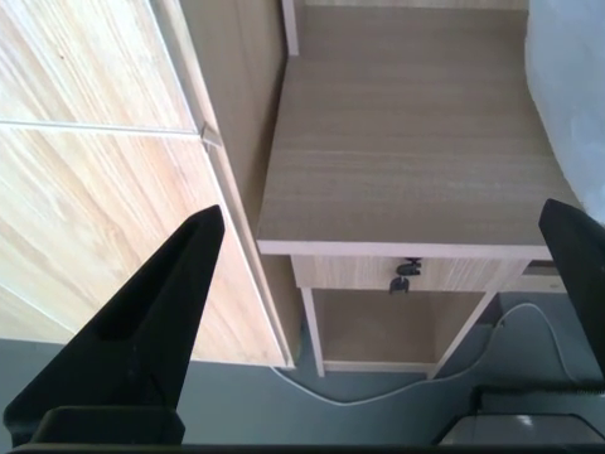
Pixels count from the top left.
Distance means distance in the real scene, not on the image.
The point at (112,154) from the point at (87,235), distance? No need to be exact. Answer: 19 centimetres.
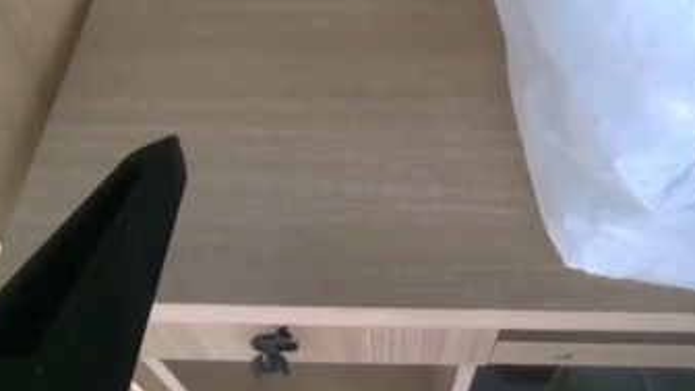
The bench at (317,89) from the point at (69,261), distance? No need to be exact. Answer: 41 centimetres.
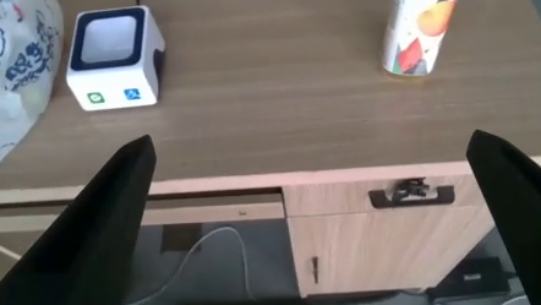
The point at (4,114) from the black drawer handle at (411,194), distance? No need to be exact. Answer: 48 centimetres.
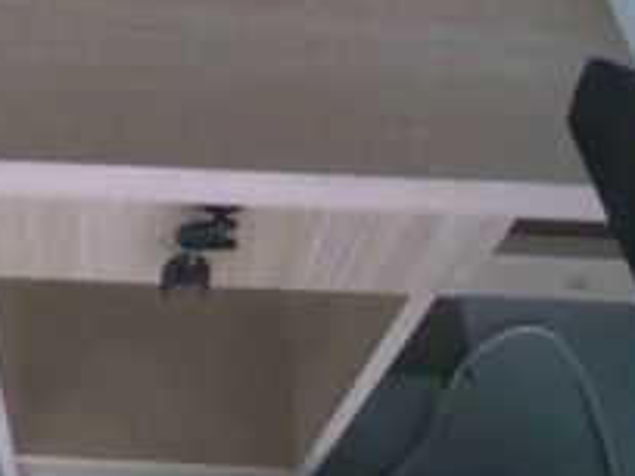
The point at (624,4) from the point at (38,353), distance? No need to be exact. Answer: 69 centimetres.
